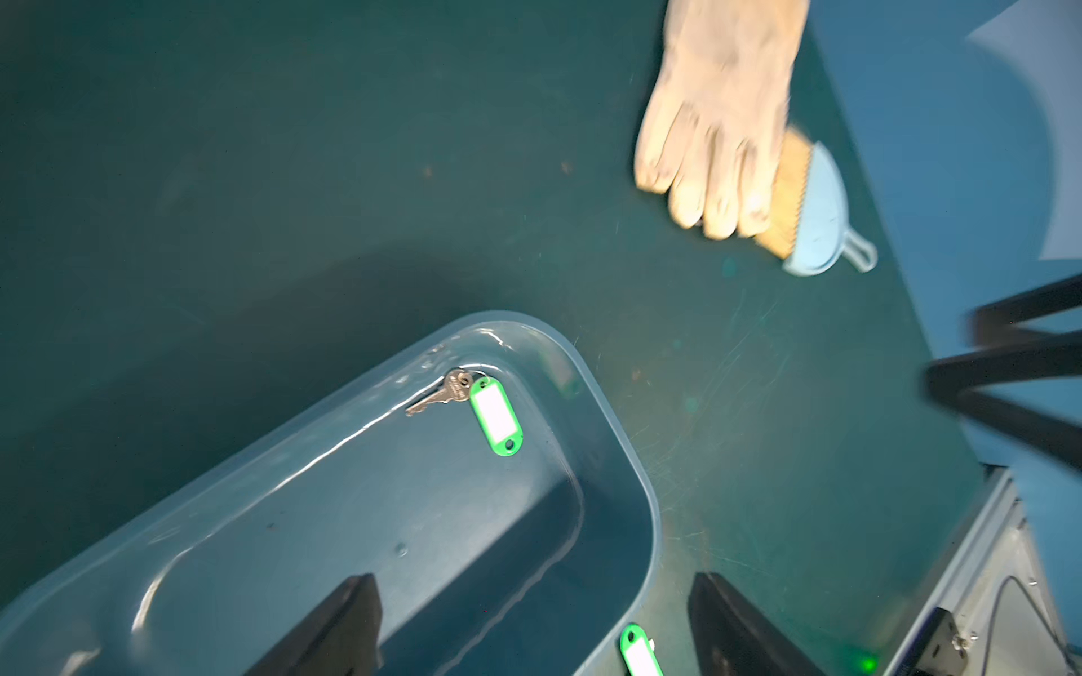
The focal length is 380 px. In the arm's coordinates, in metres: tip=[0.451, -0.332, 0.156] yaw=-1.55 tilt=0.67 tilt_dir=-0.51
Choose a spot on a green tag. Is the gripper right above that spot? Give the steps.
Green tag: pixel (490, 402)
Going straight down, the gripper lands at: (449, 470)
Gap right in the picture: about 0.023 m
Gap up in the picture: about 0.037 m
Picture right, in the arm's axes = (cos(yaw), sin(yaw)) = (cos(-1.55), sin(-1.55)) = (0.021, -1.000)
Picture up, in the arm's axes = (-sin(yaw), cos(yaw)) = (1.000, 0.021)
Move = gap right * picture right + gap up * picture up = 0.023 * (0.021, -1.000) + 0.037 * (1.000, 0.021) = (0.037, -0.022) m
Goal = tip + move = (0.451, -0.332) + (0.037, -0.022) = (0.488, -0.354) m
Distance to move = sqrt(0.037^2 + (-0.022)^2) = 0.043 m
Lined up (within 0.02 m)? 0.043 >= 0.02, so no
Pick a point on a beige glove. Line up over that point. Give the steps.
Beige glove: pixel (708, 149)
Going straight down, the gripper lands at: (449, 470)
Gap right in the picture: about 0.192 m
Gap up in the picture: about 0.220 m
Picture right, in the arm's axes = (cos(yaw), sin(yaw)) = (cos(-1.55), sin(-1.55)) = (0.021, -1.000)
Picture up, in the arm's axes = (-sin(yaw), cos(yaw)) = (1.000, 0.021)
Move = gap right * picture right + gap up * picture up = 0.192 * (0.021, -1.000) + 0.220 * (1.000, 0.021) = (0.224, -0.187) m
Goal = tip + move = (0.451, -0.332) + (0.224, -0.187) = (0.675, -0.519) m
Distance to move = sqrt(0.224^2 + (-0.187)^2) = 0.292 m
Lined up before moving (within 0.02 m)? 0.292 >= 0.02, so no
